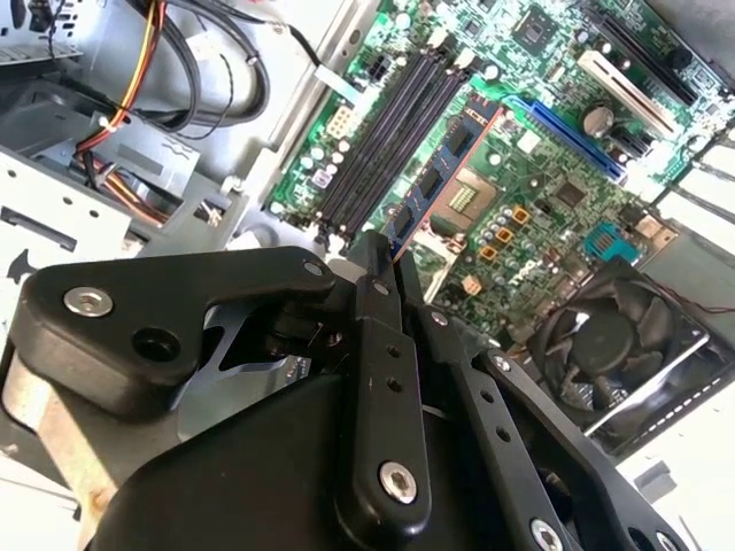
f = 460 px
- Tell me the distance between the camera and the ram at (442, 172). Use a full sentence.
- The depth at the ram at (442, 172) is 0.144 metres.
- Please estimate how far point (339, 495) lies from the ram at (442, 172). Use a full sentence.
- The distance of point (339, 495) from the ram at (442, 172) is about 0.106 metres.
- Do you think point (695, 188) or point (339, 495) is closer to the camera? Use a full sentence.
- Between point (695, 188) and point (339, 495), the one more in the foreground is point (339, 495).
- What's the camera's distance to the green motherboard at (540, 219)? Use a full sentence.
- The distance between the camera and the green motherboard at (540, 219) comes out to 0.349 metres.
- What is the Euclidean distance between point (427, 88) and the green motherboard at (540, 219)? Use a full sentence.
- distance from point (427, 88) to the green motherboard at (540, 219) is roughly 0.135 metres
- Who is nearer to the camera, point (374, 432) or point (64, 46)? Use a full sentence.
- In the comparison between point (374, 432) and point (64, 46), the closer to the camera is point (374, 432).
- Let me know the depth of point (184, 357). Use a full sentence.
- Along the camera's viewing axis, point (184, 357) is 0.070 metres out.
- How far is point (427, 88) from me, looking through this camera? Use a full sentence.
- Looking through the camera, point (427, 88) is about 0.293 metres away.
